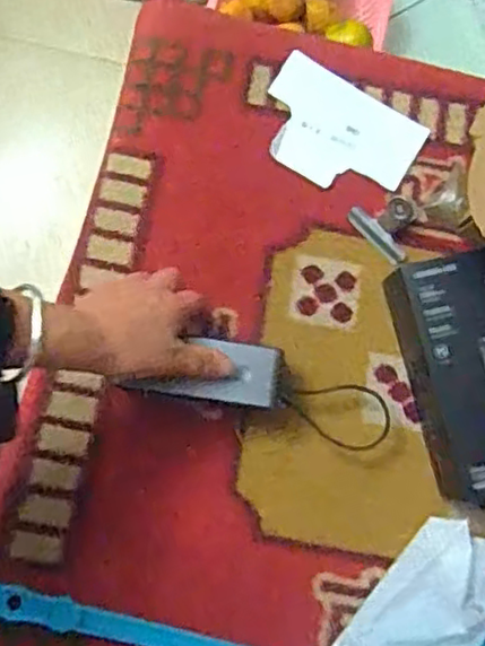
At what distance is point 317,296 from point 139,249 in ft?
0.536

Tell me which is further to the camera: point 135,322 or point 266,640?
point 266,640

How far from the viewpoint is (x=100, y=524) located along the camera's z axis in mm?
647

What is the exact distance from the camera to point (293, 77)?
0.686 meters

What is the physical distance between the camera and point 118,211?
2.202ft

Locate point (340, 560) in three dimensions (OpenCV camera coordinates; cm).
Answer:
(8.0, 18.6, 63.7)

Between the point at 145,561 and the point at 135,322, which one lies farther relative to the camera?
the point at 145,561

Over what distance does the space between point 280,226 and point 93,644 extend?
1.204 feet

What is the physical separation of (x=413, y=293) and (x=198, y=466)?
23.0 cm

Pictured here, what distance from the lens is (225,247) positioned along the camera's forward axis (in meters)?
0.671

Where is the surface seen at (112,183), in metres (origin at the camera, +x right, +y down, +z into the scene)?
(-0.119, -0.129, 0.675)

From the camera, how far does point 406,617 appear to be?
0.595 meters

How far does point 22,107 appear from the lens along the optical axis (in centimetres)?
148.8

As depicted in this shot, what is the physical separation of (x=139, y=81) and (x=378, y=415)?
0.375m

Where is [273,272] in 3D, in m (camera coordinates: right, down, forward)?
(0.027, -0.047, 0.668)

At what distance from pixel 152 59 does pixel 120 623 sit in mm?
485

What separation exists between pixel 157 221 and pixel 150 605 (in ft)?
1.023

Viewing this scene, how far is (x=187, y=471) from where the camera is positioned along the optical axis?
65.1cm

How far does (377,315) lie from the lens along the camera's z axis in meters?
0.657

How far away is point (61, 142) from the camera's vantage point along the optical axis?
5.000ft
